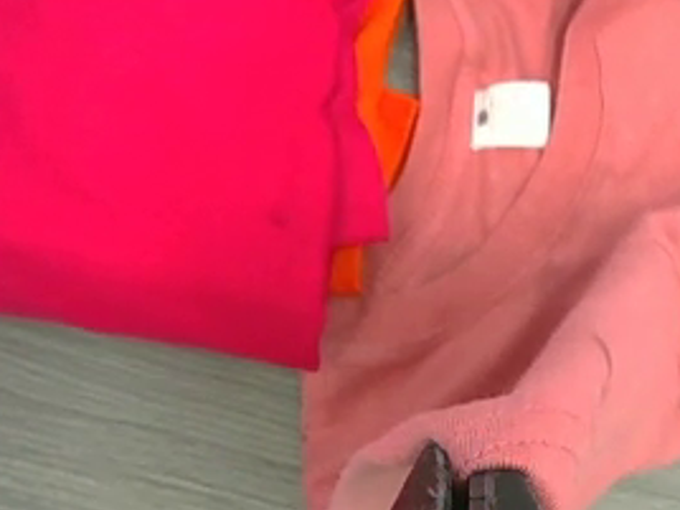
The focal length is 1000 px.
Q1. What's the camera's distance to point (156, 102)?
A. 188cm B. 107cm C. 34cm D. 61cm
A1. C. 34cm

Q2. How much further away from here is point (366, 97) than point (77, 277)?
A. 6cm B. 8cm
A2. A. 6cm

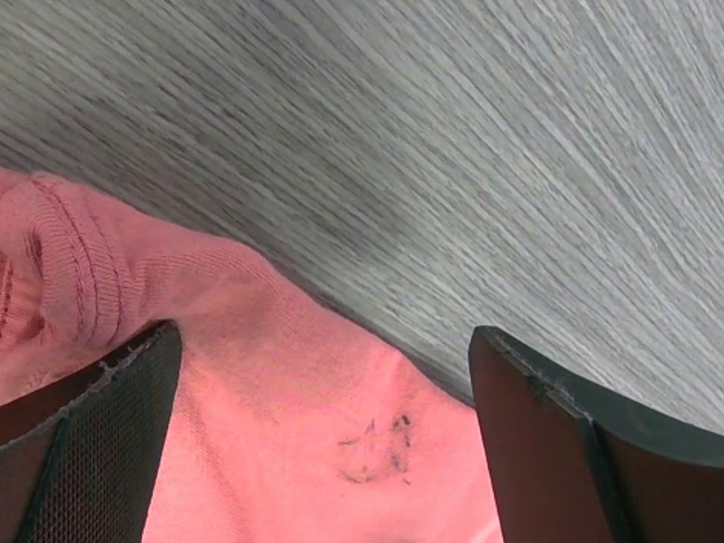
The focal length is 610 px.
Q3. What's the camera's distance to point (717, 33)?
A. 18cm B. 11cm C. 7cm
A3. A. 18cm

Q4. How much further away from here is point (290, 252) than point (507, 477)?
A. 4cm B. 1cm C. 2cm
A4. A. 4cm

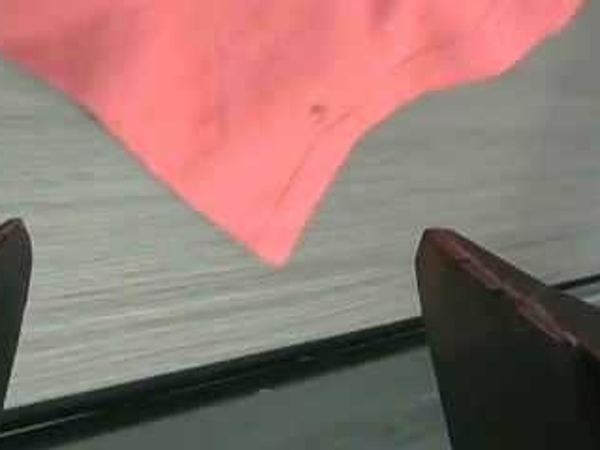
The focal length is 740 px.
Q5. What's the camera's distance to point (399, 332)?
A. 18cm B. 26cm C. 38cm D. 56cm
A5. C. 38cm

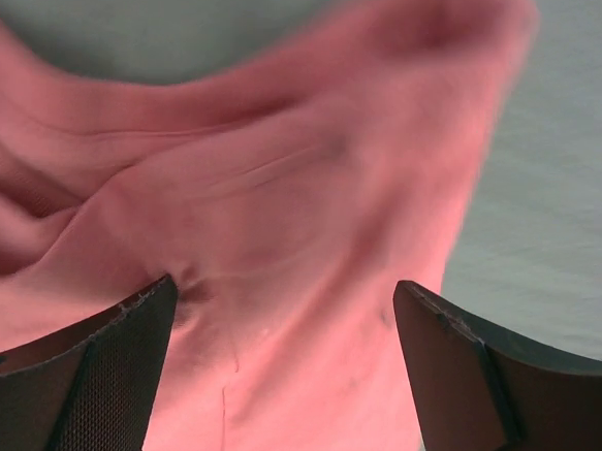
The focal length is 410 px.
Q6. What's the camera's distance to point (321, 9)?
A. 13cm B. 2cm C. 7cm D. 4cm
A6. A. 13cm

